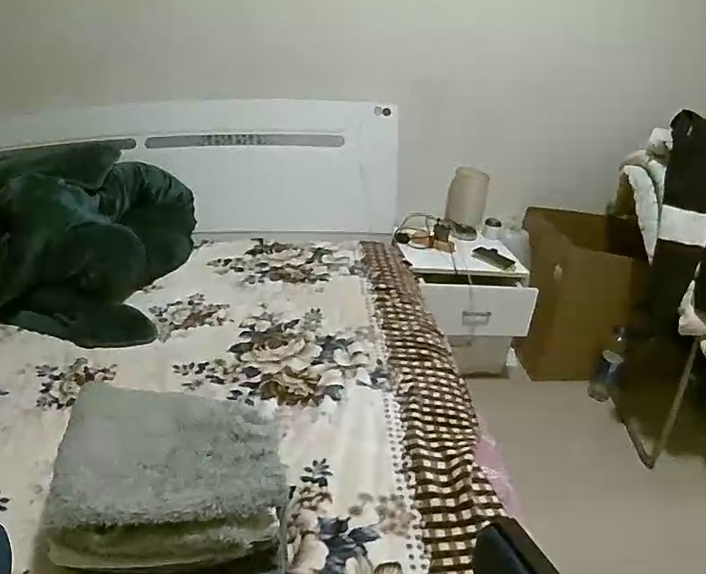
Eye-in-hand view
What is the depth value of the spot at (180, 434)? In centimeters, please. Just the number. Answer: 71
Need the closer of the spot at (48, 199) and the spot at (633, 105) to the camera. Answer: spot at (48, 199)
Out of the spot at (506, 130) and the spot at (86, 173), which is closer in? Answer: spot at (86, 173)
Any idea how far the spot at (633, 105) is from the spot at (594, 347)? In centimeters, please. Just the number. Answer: 106
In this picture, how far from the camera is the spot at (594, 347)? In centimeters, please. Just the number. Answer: 212
